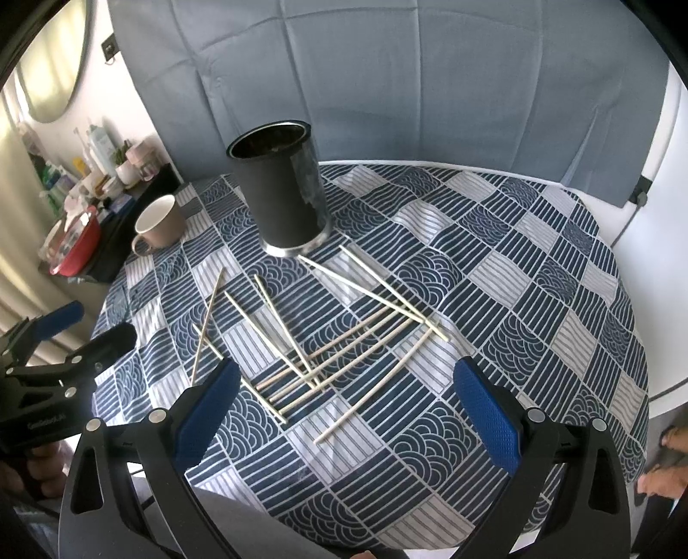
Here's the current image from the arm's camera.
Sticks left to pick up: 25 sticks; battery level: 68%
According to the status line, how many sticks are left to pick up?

25 sticks

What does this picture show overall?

A gripper's view of a table with a navy and white patterned cloth, holding scattered thin sticks, a dark cylindrical container and a beige mug.

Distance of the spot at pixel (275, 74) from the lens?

339 mm.

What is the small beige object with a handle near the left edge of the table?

It is a mug.

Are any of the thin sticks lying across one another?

Yes, some of the sticks cross each other.

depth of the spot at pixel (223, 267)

382 mm.

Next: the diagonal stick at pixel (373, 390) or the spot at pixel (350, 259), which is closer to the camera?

The diagonal stick at pixel (373, 390).

